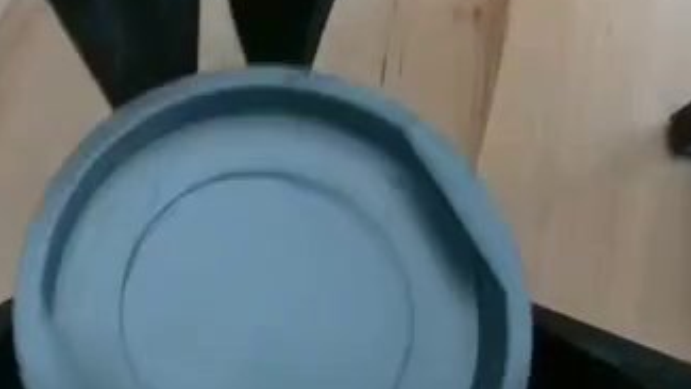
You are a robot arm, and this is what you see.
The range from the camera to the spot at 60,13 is 10.1 cm.
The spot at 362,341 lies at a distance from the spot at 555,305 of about 10.6 cm.
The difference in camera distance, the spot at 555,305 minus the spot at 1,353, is 10.8 cm.
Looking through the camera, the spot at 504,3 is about 21.9 cm away.
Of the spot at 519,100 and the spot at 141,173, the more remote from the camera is the spot at 519,100.
